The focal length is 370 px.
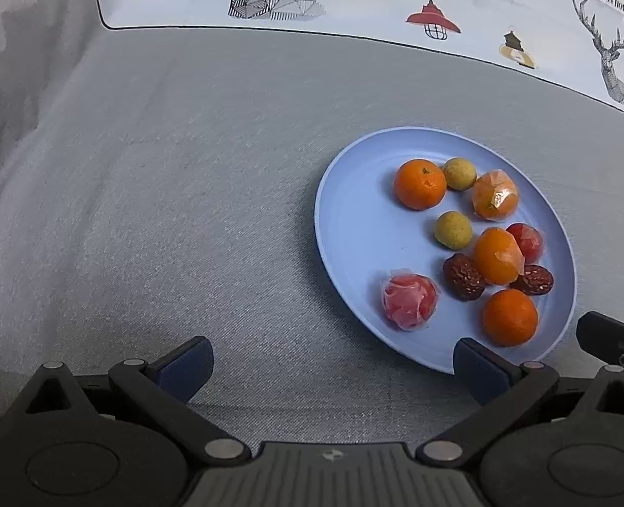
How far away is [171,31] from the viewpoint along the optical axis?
0.362 metres

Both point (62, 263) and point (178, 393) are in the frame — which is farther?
point (62, 263)

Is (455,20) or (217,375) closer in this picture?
(217,375)

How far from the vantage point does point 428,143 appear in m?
0.282

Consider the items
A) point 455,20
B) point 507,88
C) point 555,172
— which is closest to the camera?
point 555,172

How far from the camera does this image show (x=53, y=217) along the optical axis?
22.8 cm

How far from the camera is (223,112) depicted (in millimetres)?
300

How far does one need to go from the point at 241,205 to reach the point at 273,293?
7.0cm

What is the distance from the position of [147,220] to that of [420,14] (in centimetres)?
43.9

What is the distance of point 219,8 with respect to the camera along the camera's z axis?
394 mm

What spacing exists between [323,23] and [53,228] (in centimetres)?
37.7

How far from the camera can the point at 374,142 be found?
26.7cm

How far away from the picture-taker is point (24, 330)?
18.5 centimetres

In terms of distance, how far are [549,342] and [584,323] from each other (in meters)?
0.060

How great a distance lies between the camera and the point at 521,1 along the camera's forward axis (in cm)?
41.4

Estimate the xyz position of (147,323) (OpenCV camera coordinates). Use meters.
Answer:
(-0.097, 0.041, 0.202)

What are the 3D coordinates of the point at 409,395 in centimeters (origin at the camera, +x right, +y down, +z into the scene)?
(5.5, 8.1, 19.6)
